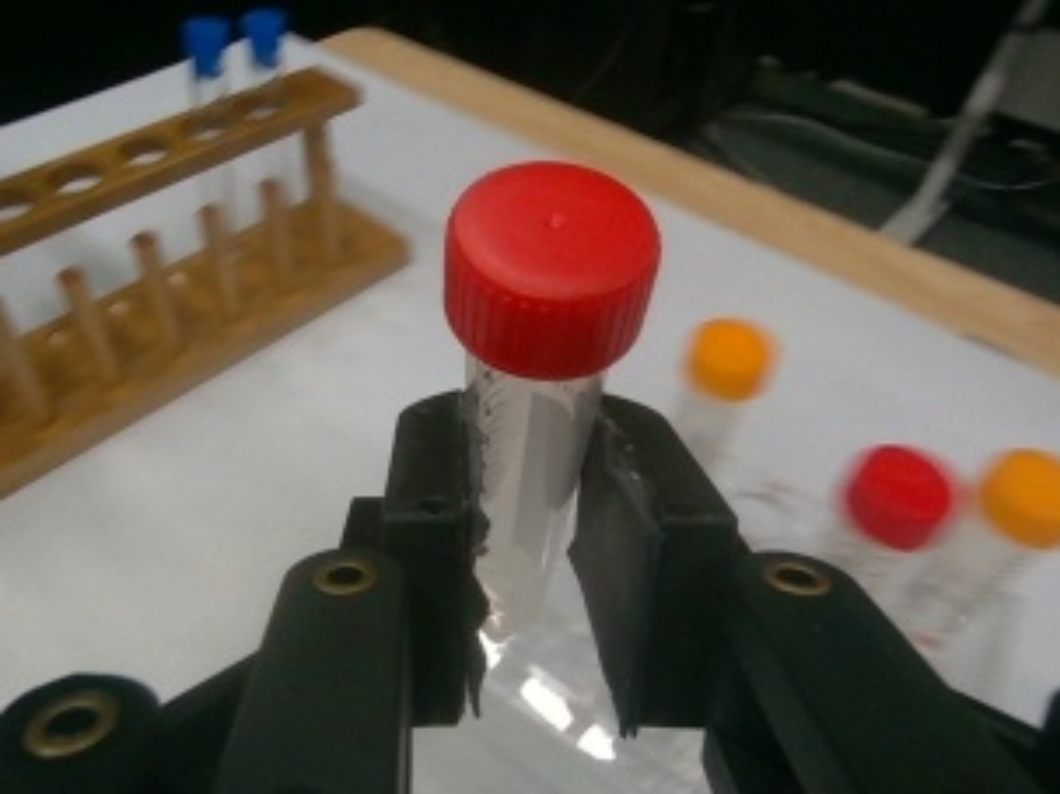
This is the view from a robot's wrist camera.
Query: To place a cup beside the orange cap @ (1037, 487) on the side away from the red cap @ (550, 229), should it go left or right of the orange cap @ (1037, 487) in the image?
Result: right
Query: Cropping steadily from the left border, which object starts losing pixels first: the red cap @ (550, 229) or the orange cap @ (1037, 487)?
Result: the red cap
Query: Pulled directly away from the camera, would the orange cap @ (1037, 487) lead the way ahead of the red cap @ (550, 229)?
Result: yes
